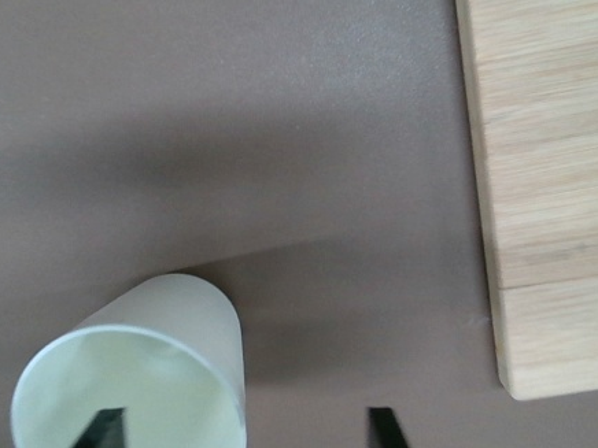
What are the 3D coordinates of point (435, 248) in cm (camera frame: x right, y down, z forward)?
(6.0, 1.1, 23.7)

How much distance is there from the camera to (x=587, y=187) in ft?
0.711

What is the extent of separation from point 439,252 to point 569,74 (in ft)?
0.286

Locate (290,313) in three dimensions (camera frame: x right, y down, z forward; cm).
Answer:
(-0.4, 4.1, 24.4)

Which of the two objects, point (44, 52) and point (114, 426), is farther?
point (44, 52)

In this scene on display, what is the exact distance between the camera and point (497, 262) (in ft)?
0.737

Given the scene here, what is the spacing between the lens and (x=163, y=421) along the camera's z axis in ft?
0.708

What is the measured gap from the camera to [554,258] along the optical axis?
0.733ft

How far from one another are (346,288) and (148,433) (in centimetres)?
10.4

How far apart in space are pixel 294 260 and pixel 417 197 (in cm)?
6.1

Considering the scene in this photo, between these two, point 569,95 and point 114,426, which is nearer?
point 114,426

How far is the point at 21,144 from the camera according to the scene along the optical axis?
0.226 m

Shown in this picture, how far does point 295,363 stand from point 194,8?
163 mm

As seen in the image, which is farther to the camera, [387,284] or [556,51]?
[387,284]

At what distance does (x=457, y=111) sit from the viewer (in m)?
0.224

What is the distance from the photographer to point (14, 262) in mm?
238

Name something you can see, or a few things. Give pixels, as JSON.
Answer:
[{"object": "cup", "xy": [132, 429]}]

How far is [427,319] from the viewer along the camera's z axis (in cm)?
24.5
